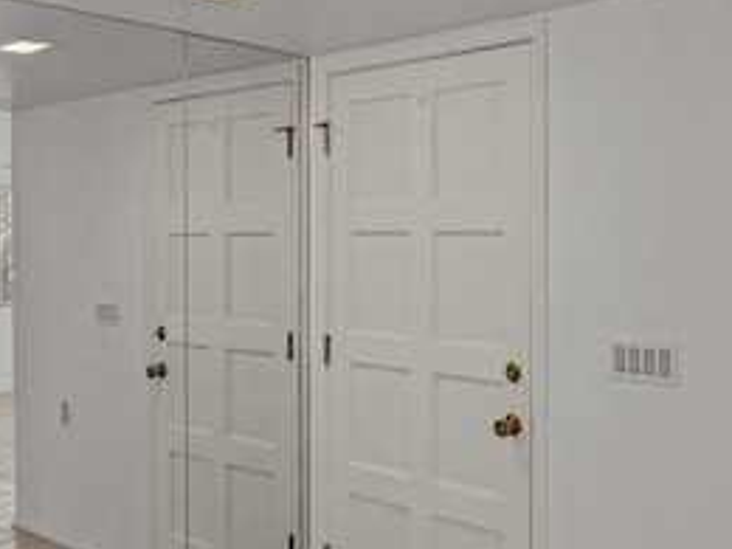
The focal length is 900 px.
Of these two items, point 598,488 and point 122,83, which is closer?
point 598,488

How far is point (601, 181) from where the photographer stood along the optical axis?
8.43ft

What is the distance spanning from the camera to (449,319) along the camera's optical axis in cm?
306

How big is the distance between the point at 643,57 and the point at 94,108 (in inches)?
69.6

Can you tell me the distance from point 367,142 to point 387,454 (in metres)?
1.14

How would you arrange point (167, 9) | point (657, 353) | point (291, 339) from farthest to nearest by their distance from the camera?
1. point (291, 339)
2. point (167, 9)
3. point (657, 353)

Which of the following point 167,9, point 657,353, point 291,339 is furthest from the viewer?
point 291,339

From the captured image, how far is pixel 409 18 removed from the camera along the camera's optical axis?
9.44ft

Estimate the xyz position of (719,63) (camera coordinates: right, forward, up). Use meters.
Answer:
(0.95, 2.26, 0.57)

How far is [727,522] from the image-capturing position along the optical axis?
89.5 inches

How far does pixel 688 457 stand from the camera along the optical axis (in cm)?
236

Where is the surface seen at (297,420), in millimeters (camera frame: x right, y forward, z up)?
(-240, 3610, -564)

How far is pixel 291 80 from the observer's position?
3551mm

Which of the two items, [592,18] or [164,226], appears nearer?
[592,18]

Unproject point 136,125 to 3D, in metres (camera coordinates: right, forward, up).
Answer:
(-0.74, 3.23, 0.51)

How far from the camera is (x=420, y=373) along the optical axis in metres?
3.16

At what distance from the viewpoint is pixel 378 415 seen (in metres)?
3.32

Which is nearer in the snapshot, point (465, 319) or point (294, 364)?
point (465, 319)

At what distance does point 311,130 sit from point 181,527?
1.51 metres

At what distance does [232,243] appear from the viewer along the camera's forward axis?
11.4 feet

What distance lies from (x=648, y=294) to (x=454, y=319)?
0.78 metres

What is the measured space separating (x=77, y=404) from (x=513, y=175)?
1.55 metres

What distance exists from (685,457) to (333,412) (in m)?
1.50
